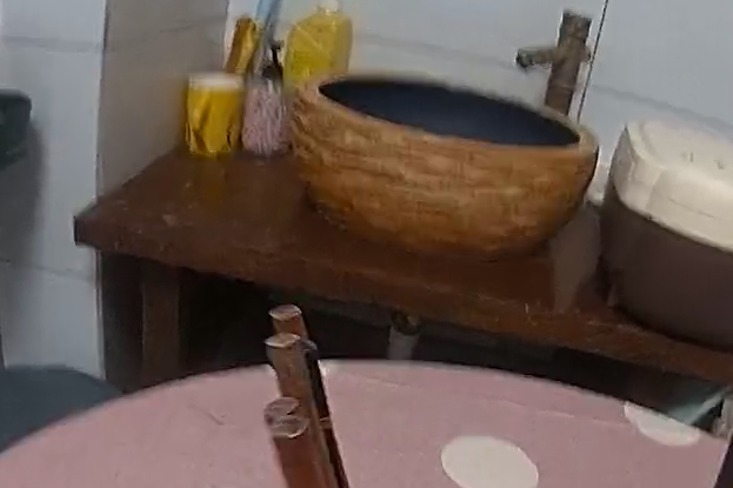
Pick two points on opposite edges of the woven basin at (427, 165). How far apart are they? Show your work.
True span ≈ 34.3 cm
Opposite edges: (293, 132), (579, 203)
Apparent span = √((579 − 293)² + (203 − 132)²) = 295 px
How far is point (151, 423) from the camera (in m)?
0.488
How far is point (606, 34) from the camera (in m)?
1.044
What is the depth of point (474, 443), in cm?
53.7
